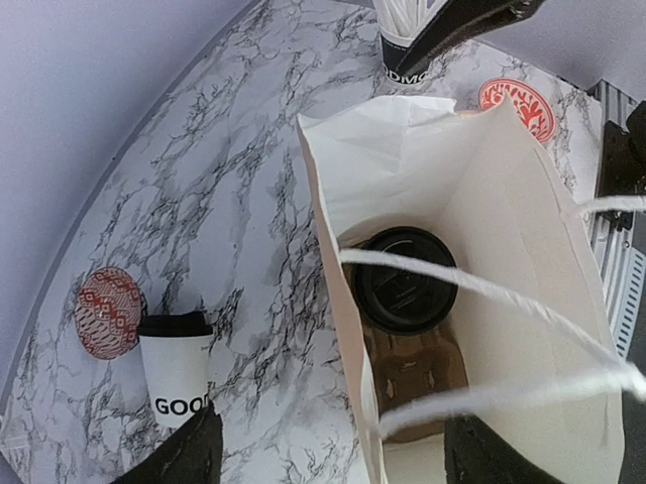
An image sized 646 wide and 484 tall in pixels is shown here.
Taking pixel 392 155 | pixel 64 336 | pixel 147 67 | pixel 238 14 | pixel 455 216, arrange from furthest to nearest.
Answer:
pixel 238 14, pixel 147 67, pixel 64 336, pixel 455 216, pixel 392 155

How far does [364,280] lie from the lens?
260mm

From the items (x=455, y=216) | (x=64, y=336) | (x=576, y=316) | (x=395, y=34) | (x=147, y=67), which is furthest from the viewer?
(x=147, y=67)

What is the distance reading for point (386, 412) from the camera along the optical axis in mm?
339

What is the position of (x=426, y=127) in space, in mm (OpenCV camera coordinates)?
(50, -63, 164)

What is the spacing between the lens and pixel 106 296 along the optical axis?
39.7 centimetres

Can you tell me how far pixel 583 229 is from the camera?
0.396ft

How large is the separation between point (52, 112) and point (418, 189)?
1.669 feet

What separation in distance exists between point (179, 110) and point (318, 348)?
44.0cm

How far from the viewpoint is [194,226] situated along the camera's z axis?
43.7 centimetres

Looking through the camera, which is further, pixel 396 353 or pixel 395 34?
pixel 395 34

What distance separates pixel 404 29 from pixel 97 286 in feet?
1.710

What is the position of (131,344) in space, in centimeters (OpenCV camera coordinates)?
(-23.7, 11.4, 35.1)

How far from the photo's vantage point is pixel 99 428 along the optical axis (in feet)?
1.201

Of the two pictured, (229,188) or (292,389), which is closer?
(292,389)

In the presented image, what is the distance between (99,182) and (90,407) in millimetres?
364

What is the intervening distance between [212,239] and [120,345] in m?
0.191

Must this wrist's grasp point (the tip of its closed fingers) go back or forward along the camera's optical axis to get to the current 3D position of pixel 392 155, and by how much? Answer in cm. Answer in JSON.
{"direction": "forward", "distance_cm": 9.4}

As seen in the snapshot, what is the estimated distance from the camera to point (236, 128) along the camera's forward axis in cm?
47.7

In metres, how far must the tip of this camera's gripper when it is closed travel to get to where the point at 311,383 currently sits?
0.292

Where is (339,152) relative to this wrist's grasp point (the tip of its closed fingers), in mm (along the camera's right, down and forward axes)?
(4, -105, 85)

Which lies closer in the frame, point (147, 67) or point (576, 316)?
point (576, 316)

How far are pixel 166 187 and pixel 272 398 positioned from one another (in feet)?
1.090

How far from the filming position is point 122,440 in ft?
1.180

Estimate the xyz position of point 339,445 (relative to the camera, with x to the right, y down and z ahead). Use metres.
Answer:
(0.012, 0.222, 0.343)

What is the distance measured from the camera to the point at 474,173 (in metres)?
0.202

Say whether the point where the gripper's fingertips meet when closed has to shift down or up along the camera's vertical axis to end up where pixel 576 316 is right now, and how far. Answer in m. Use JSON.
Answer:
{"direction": "up", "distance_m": 0.021}
